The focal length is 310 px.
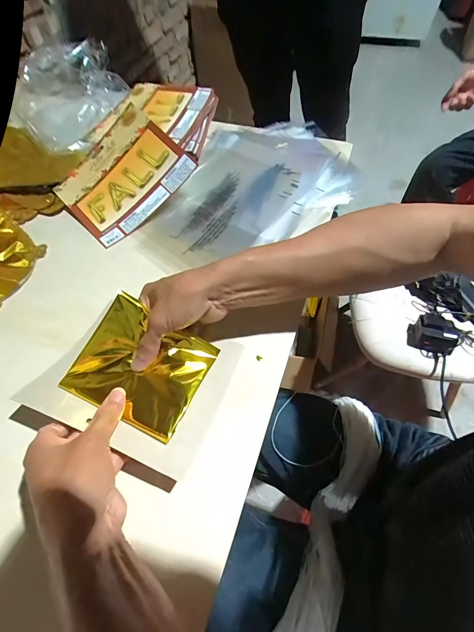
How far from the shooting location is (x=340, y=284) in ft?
1.09

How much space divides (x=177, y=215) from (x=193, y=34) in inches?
74.75

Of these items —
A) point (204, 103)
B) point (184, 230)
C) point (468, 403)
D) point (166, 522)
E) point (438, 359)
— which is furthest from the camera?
point (468, 403)

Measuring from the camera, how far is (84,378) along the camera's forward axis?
1.105 feet

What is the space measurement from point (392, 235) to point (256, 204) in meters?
0.24

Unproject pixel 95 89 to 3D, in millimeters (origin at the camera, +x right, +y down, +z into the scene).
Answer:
(-249, -398, 553)

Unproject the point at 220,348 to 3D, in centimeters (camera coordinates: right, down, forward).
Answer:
(-2.0, 3.9, 37.4)

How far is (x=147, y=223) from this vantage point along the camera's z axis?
1.616ft

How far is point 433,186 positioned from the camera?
1.11 metres

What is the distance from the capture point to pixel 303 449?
1.492ft

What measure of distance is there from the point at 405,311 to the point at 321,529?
55.8 centimetres

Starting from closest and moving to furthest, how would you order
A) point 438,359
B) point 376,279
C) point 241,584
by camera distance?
point 376,279, point 241,584, point 438,359

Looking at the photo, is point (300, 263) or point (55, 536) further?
point (300, 263)

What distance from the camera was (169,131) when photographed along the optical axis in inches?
21.14

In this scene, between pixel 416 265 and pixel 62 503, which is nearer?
pixel 62 503

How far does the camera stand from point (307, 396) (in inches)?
20.39

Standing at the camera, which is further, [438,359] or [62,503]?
[438,359]

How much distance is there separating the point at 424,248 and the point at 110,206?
0.44 meters

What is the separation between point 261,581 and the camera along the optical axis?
1.221 ft

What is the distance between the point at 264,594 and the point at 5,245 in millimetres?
581

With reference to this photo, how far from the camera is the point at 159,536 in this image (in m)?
0.29

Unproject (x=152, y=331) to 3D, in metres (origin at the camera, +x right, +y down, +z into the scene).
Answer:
(-0.088, 0.016, 0.326)

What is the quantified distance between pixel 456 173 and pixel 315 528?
1.17 meters
